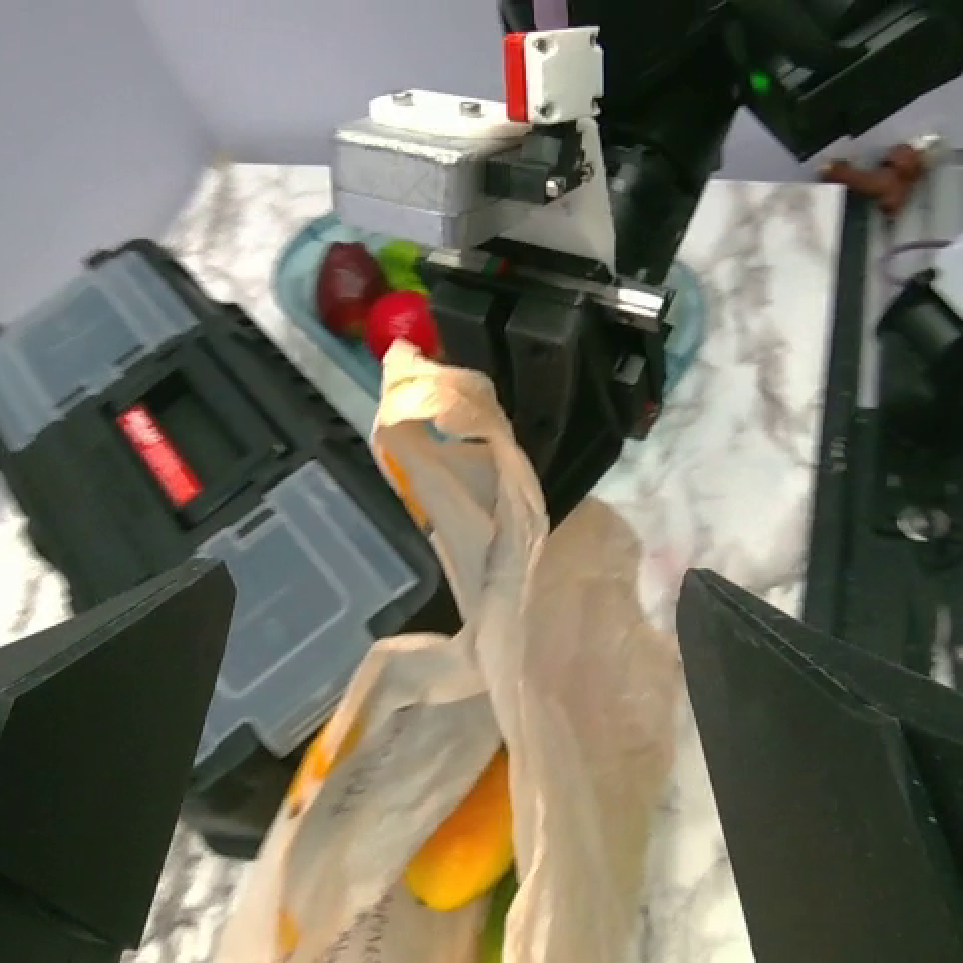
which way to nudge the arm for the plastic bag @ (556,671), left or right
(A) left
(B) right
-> (B) right
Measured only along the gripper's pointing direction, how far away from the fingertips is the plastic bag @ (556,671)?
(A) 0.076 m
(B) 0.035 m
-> (A) 0.076 m
